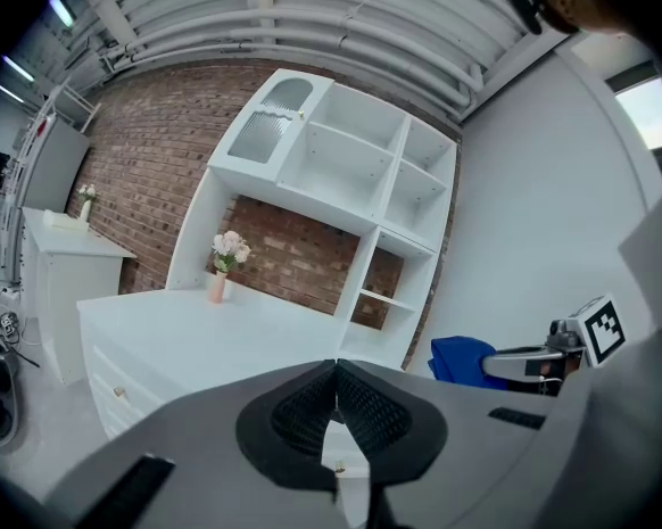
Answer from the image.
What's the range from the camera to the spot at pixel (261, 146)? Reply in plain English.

In camera coordinates, the spot at pixel (261, 146) has a depth of 0.575m.

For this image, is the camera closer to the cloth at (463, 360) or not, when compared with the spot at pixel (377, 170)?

yes

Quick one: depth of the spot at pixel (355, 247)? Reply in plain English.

The spot at pixel (355, 247) is at a depth of 0.932m.

